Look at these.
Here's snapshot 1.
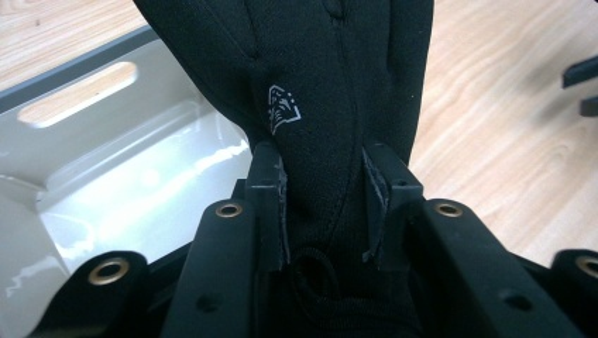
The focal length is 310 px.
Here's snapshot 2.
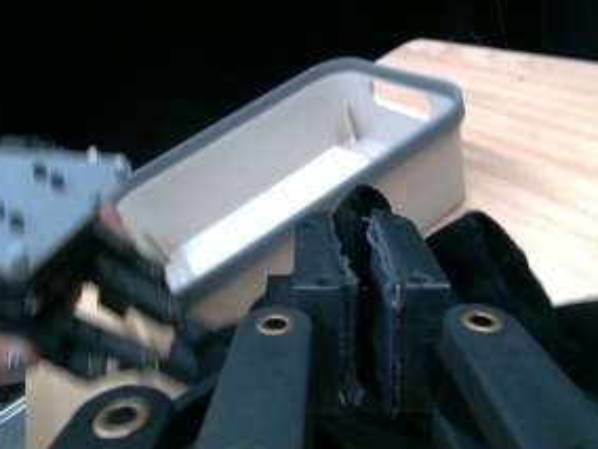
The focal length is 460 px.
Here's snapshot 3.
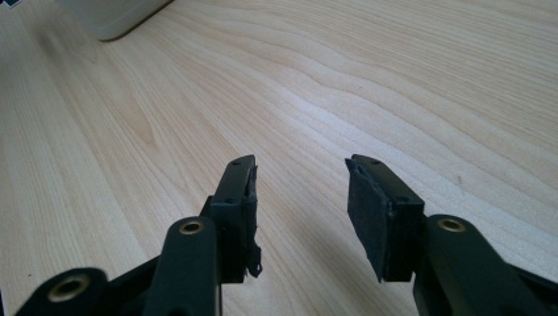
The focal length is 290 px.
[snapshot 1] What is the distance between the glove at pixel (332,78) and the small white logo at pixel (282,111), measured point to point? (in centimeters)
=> about 1.8 cm
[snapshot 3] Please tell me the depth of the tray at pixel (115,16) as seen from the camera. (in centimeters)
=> about 26.3 cm
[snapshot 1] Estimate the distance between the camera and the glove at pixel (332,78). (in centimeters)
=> about 9.4 cm
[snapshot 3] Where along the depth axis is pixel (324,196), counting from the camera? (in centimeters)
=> about 14.6 cm
